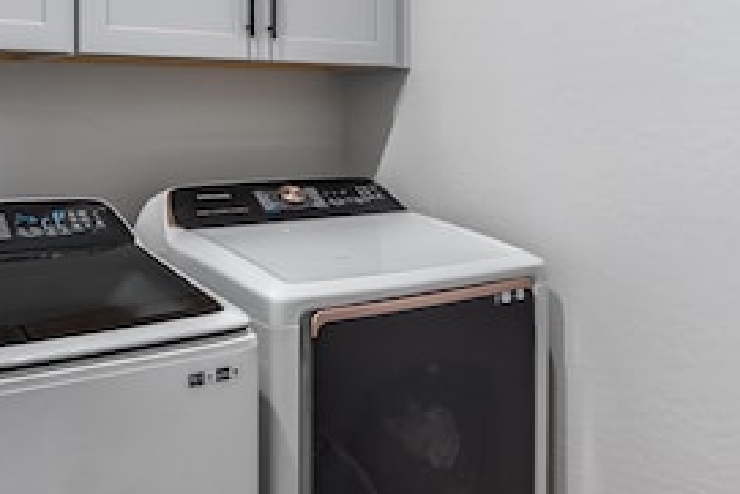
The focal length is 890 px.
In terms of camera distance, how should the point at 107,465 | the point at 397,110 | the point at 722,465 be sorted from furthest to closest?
1. the point at 397,110
2. the point at 722,465
3. the point at 107,465

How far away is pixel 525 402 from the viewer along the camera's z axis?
6.27 ft

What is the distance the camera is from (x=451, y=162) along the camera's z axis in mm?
2203

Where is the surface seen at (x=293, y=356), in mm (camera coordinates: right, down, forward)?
(-127, 181, 1593)

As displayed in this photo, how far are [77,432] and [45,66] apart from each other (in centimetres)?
105

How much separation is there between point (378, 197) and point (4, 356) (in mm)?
1145

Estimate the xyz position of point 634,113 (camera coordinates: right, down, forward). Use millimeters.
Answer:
(535, -270, 1738)

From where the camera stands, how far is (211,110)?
2.36m

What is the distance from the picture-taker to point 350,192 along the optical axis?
7.51ft

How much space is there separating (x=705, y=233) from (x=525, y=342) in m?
0.45

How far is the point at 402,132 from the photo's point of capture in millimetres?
2356

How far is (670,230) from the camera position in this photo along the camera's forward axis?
171 centimetres

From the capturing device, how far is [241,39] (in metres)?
2.01

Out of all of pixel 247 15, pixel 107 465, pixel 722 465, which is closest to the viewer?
pixel 107 465

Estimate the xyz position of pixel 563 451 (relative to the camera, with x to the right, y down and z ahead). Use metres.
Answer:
(0.43, 0.44, 2.01)

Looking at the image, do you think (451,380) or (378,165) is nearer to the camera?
(451,380)

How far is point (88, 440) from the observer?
4.58 ft

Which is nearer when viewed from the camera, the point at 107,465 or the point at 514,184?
the point at 107,465

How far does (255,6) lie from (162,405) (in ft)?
3.17

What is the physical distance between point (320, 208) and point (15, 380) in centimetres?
98

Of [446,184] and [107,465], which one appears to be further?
[446,184]

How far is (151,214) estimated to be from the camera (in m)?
2.04

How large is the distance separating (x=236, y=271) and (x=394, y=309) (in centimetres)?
30
